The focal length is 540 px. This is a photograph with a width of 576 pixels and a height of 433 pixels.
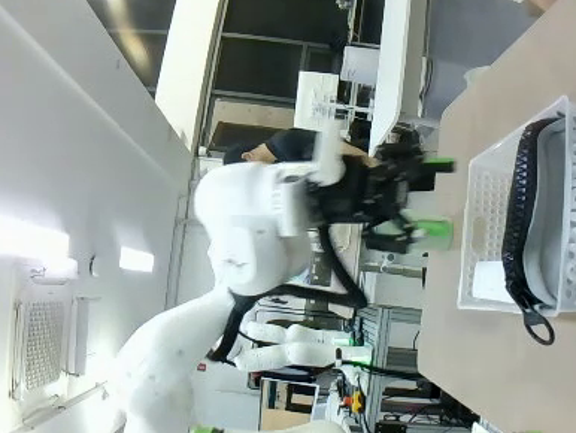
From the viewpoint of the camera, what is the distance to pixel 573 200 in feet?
1.688

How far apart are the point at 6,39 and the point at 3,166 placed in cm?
92.6

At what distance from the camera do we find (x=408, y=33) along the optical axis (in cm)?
166.0

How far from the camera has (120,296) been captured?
5.341 m

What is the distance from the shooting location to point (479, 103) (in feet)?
4.164

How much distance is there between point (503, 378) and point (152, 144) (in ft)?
19.005

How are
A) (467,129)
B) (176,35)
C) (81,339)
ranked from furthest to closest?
1. (176,35)
2. (81,339)
3. (467,129)

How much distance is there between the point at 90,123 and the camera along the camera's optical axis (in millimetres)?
4820

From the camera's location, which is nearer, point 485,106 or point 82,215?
point 485,106

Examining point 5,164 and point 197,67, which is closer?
point 5,164

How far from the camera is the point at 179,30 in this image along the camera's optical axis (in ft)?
18.942

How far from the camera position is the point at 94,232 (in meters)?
4.872

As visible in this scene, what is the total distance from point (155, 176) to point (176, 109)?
3.069 feet

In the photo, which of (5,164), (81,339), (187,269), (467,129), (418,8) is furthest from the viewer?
(187,269)

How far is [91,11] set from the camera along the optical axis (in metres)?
4.728

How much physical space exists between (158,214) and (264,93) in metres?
1.924

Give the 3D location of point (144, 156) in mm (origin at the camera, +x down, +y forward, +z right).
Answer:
(-704, 6029, -1631)

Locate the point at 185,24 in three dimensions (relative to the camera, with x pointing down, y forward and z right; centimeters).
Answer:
(-214.0, 575.8, -114.4)

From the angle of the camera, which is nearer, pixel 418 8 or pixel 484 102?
pixel 484 102

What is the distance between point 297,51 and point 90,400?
13.916 ft

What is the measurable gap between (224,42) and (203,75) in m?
0.530

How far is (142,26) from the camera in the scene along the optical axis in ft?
18.732

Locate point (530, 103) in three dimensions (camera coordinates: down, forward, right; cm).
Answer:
(-20.6, 87.7, 41.9)
